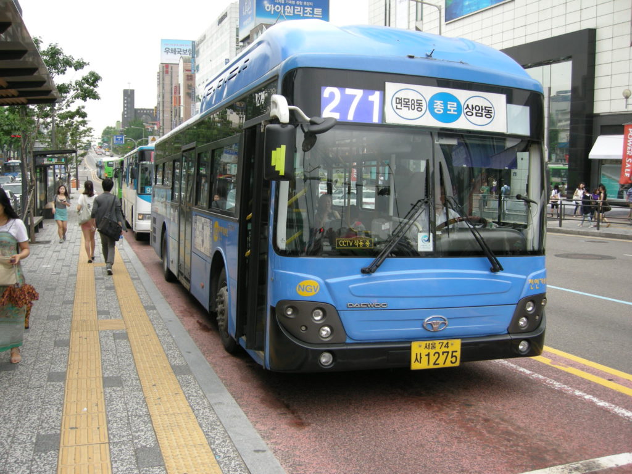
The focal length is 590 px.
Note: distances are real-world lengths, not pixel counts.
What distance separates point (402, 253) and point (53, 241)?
49.4 feet

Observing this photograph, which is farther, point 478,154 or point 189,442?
point 478,154

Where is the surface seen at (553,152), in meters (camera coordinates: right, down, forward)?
(14.06, -4.98, 34.91)

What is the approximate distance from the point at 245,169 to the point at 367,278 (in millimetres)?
1766

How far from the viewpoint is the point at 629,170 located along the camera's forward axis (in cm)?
2620

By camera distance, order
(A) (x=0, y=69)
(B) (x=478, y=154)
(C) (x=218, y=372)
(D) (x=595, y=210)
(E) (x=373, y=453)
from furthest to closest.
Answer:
(D) (x=595, y=210), (A) (x=0, y=69), (C) (x=218, y=372), (B) (x=478, y=154), (E) (x=373, y=453)

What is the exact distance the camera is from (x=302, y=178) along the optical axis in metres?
4.51

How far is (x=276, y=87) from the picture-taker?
481cm

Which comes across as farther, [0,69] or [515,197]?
[0,69]

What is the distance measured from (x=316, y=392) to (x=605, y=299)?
6.43 meters

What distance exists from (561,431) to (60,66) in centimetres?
1797

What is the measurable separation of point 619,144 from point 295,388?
30.0m

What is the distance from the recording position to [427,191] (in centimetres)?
468

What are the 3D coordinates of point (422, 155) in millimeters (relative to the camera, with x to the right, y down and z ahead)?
(847, -645, 4695)

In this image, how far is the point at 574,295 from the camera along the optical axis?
390 inches

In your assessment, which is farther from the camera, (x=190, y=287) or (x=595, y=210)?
(x=595, y=210)

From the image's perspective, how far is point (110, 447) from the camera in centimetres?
401

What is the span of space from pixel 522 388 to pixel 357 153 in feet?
8.83

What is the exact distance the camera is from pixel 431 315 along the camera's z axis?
4648 mm

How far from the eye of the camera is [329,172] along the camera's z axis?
4539mm

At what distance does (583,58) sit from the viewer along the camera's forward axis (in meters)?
31.8

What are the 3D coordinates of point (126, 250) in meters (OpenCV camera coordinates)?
(-4.94, 0.35, 15.41)

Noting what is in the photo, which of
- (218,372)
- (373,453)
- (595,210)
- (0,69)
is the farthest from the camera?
(595,210)
